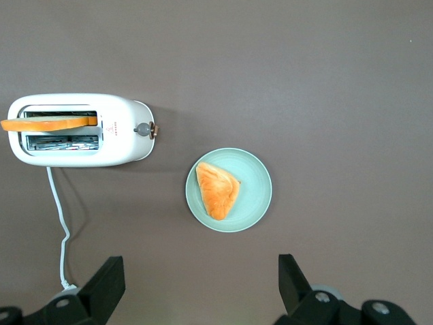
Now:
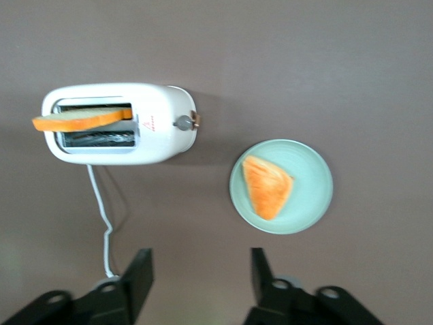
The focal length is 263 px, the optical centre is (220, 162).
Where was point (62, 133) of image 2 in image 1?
[27, 137]
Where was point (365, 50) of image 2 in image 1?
[293, 77]
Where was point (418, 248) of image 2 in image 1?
[343, 240]
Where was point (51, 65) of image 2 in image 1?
[14, 76]
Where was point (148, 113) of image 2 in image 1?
[111, 119]
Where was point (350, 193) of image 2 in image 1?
[288, 195]
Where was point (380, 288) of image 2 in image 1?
[316, 278]
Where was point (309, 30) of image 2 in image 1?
[250, 59]
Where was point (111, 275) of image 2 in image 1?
[67, 285]
